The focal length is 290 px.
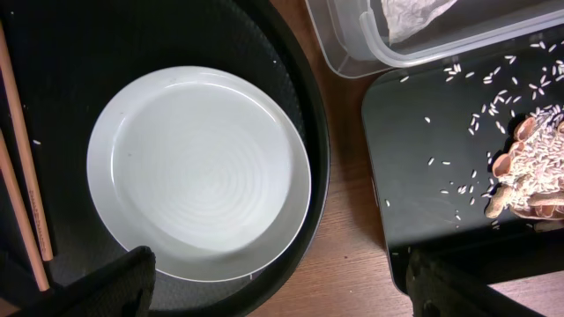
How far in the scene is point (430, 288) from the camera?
0.080 metres

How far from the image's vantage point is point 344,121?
243 millimetres

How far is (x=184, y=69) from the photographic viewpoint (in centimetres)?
21.7

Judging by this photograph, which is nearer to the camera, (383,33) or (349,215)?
(383,33)

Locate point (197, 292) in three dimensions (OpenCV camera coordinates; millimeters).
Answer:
(-82, 136, 286)

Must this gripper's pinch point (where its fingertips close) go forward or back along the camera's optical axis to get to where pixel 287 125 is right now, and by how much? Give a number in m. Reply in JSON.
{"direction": "forward", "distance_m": 0.132}

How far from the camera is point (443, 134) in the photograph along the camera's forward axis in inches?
9.49

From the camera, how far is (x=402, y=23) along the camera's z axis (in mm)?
209

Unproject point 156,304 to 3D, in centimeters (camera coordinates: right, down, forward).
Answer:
(-12.6, 15.1, 29.2)

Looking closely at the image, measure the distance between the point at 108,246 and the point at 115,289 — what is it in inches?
9.63

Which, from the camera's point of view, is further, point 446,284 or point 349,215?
point 349,215

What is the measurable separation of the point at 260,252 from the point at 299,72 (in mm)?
160

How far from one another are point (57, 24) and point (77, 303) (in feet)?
0.845

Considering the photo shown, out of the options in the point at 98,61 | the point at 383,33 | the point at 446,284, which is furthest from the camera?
the point at 98,61

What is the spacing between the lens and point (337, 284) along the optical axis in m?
0.285

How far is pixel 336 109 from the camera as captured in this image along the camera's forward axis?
0.791 ft

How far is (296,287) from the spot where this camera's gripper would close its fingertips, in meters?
0.216

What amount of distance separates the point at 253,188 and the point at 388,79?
0.146 m

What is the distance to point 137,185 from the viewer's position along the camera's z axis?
0.258 m

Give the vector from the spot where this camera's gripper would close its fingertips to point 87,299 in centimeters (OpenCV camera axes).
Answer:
(-4.3, -0.3, -3.1)

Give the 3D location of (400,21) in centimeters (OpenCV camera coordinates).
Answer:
(8.9, -10.1, 20.9)

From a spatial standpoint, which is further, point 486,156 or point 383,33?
point 486,156

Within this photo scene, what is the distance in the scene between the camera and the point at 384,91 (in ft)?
0.767

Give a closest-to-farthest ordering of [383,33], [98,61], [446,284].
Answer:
[446,284] → [383,33] → [98,61]

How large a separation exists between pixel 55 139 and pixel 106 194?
2.64 inches

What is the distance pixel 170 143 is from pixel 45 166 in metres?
0.122

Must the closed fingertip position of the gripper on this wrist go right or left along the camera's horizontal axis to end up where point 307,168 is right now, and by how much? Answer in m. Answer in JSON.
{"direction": "right", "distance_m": 0.023}
